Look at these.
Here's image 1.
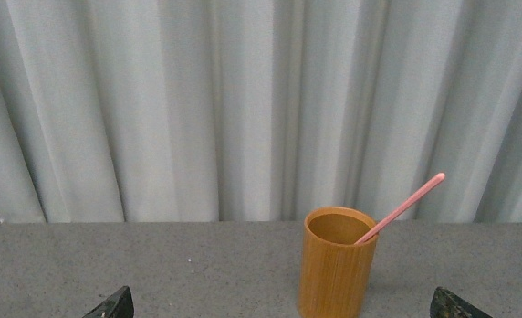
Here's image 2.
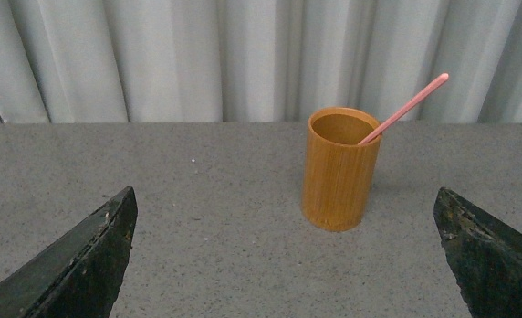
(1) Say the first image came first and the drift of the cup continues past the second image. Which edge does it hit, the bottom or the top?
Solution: the top
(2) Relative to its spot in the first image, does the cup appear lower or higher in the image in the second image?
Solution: higher
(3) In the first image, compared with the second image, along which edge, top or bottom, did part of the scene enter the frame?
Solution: top
